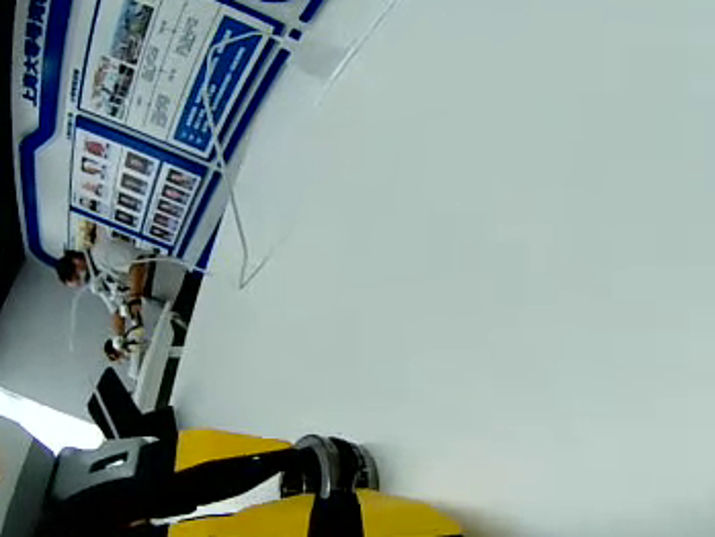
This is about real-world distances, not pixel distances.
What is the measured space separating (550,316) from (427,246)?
2.67 inches

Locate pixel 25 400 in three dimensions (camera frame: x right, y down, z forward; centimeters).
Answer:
(-331.5, 129.1, 326.1)

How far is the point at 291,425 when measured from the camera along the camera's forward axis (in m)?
0.202

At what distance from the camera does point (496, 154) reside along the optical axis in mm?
143

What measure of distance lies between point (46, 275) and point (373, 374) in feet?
16.236

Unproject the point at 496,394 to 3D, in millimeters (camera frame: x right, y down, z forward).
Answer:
(36, 32, 103)

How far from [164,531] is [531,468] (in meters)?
0.117

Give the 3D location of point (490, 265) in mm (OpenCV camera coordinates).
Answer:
(40, -1, 125)

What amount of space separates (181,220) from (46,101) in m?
1.449

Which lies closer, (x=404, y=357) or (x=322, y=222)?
(x=404, y=357)

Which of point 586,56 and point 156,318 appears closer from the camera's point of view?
point 586,56

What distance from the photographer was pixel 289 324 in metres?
0.262

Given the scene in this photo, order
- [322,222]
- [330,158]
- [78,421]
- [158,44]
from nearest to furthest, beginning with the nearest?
[322,222]
[330,158]
[158,44]
[78,421]

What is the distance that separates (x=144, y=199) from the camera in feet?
9.961

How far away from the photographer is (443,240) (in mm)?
153

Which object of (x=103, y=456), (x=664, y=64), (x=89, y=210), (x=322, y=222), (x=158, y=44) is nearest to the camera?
(x=664, y=64)

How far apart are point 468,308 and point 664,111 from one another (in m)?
0.081

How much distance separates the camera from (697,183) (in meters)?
0.071

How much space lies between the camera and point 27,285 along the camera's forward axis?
12.012 ft

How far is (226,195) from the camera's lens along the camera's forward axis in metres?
3.014

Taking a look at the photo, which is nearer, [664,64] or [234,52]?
[664,64]

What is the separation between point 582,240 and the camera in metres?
0.098

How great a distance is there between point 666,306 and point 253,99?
2599 mm
